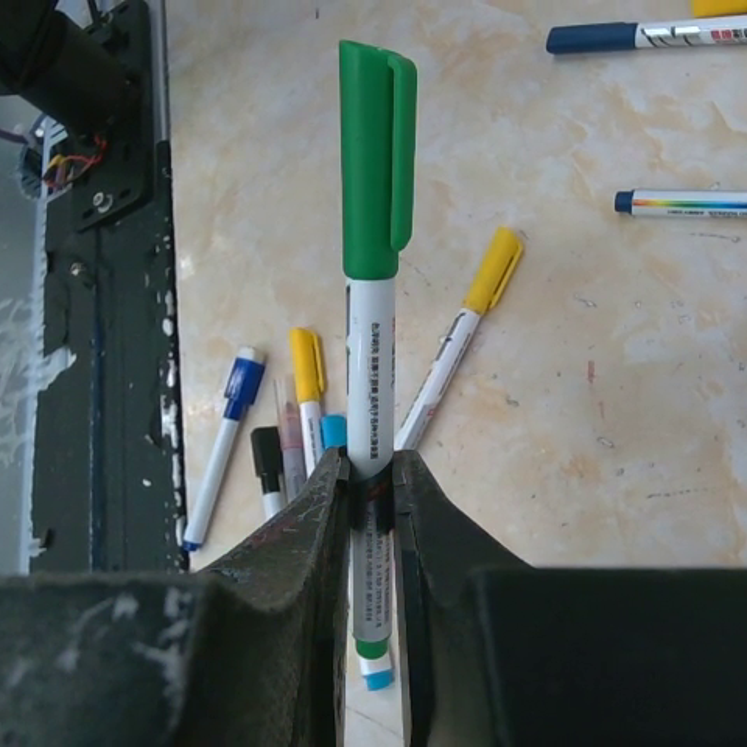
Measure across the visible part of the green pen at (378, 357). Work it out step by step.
True size ≈ 13.1 cm
Endpoints: (378, 49), (378, 657)
Apparent size = 657 - 49 = 608 px
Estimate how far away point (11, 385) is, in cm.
42.0
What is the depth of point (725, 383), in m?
0.232
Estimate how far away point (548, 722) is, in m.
0.031
